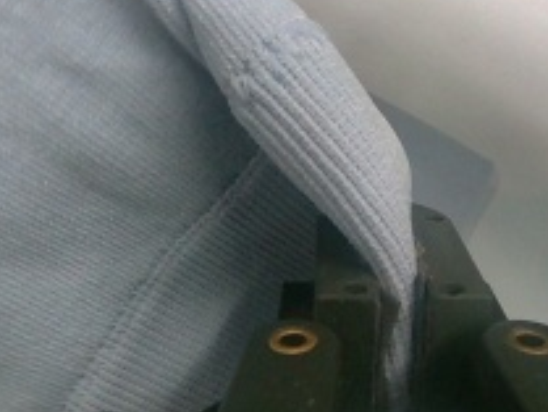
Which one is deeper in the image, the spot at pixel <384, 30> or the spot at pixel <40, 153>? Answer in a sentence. Of the two, the spot at pixel <40, 153> and the spot at pixel <384, 30>, the farther is the spot at pixel <384, 30>.
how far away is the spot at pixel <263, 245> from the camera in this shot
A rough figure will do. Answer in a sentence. Looking through the camera, the spot at pixel <263, 245> is about 15 centimetres away.
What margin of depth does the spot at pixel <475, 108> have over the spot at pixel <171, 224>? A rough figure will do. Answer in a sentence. Depth-wise, the spot at pixel <475, 108> exceeds the spot at pixel <171, 224> by 6 centimetres.
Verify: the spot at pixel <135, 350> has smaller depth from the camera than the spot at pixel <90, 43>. Yes.
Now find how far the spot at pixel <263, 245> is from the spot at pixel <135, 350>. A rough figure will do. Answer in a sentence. The estimated distance from the spot at pixel <263, 245> to the spot at pixel <135, 350> is 4 centimetres.
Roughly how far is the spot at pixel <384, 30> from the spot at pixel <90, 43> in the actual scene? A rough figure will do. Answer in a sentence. The distance from the spot at pixel <384, 30> to the spot at pixel <90, 43> is 12 centimetres.
